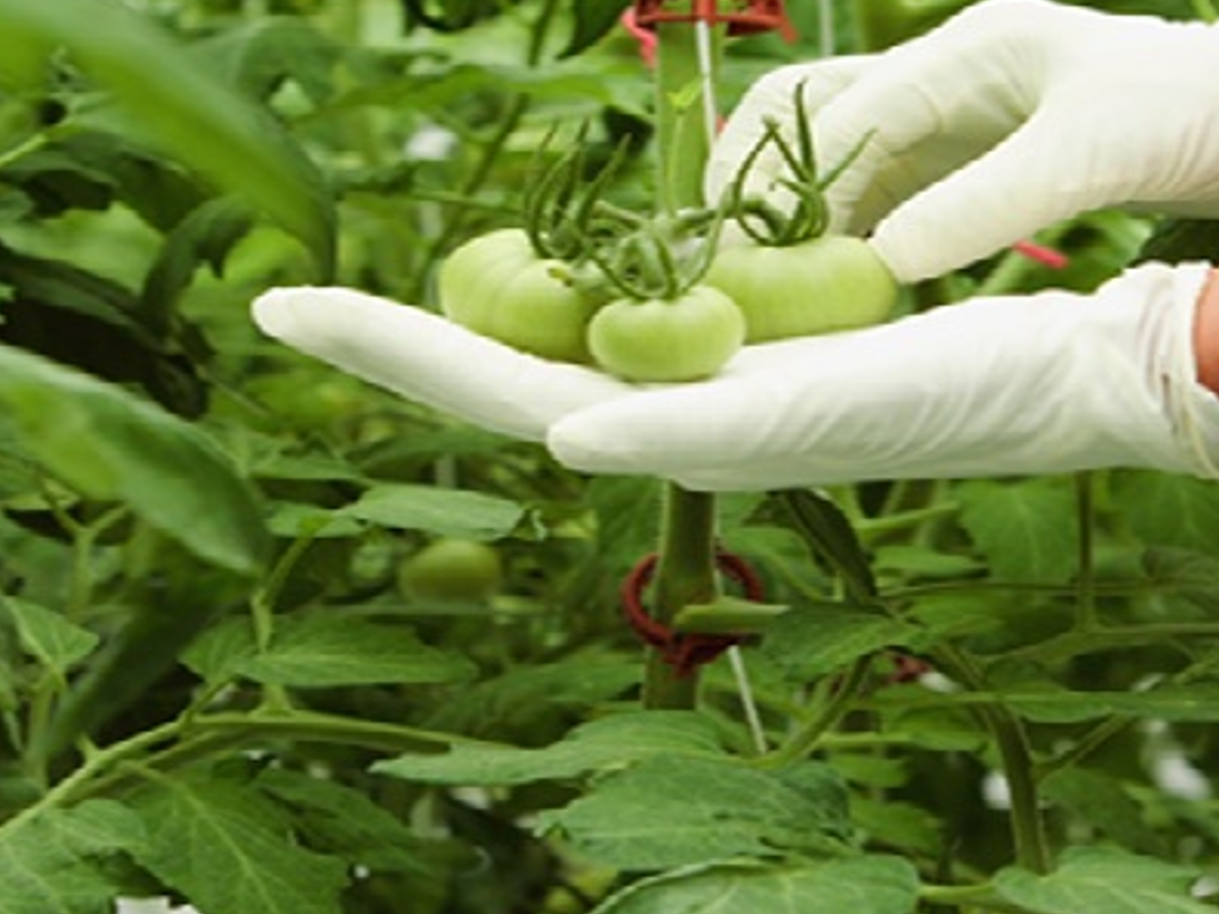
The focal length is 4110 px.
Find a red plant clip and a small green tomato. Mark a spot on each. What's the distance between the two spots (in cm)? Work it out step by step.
Red plant clip: pixel (714, 7), depth: about 101.0 cm
Small green tomato: pixel (803, 285), depth: about 96.8 cm
Gap in the image plane: about 7.2 cm
Depth gap = 101.0 - 96.8 = 4.2 cm
Straight-line distance = sqrt(gap in the image plane^2 + depth gap^2) = sqrt(7.2^2 + 4.2^2) = 8.3 cm
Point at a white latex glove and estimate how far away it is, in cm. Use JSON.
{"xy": [828, 387], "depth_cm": 92.5}
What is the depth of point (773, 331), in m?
0.972
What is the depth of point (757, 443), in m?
0.916
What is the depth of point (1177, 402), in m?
0.940
